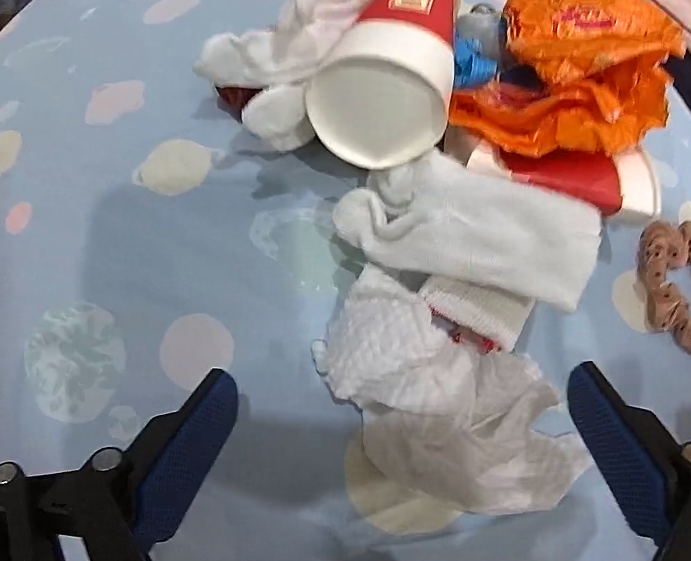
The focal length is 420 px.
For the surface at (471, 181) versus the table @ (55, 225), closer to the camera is the surface at (471, 181).
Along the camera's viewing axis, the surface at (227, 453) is 5.3 inches out.
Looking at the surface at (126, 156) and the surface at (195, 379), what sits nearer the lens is the surface at (195, 379).
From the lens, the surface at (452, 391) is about 4.9 inches away.
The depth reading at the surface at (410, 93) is 5.0 inches.
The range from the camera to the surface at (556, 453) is 5.0 inches.
